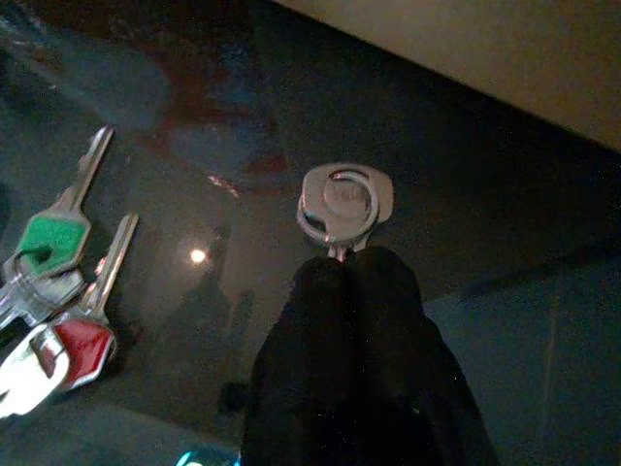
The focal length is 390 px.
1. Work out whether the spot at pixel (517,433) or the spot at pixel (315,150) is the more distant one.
the spot at pixel (315,150)
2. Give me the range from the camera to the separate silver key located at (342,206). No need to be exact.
12 cm
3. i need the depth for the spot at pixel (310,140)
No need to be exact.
14 cm
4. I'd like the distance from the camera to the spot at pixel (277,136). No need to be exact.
14 cm
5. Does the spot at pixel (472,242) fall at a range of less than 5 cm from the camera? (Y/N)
N
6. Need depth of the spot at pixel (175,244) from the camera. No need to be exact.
13 cm
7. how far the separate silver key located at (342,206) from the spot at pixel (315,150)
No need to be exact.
3 cm
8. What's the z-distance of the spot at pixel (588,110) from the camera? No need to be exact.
11 cm
